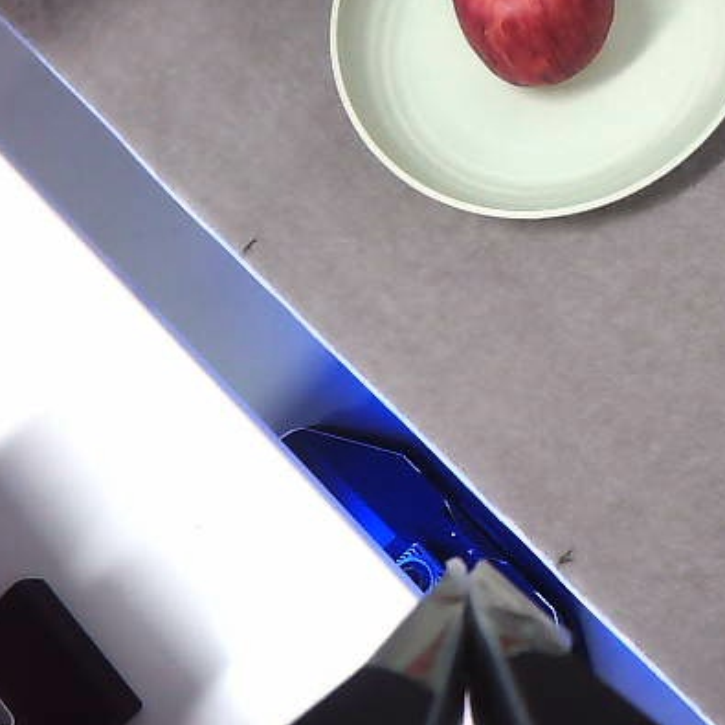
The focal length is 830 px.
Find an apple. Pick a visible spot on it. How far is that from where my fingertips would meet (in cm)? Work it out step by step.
Where the fingertips would meet: pixel (469, 589), depth ≈ 13.4 cm
Apple: pixel (533, 28), depth ≈ 34.9 cm
Ahead = object depth - fingertip depth = 34.9 - 13.4 = 21.5 cm
Right of the fingertips ≈ 2.7 cm
Down from the fingertips ≈ -19.5 cm
Straight-line distance = √(ahead² + right² + down²) = √(21.5² + 2.7² + (-19.5)²) = 29.2 cm
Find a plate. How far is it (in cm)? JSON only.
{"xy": [476, 133], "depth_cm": 40.7}
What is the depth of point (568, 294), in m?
0.39
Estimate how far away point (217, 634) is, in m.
0.39
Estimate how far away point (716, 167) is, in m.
0.39
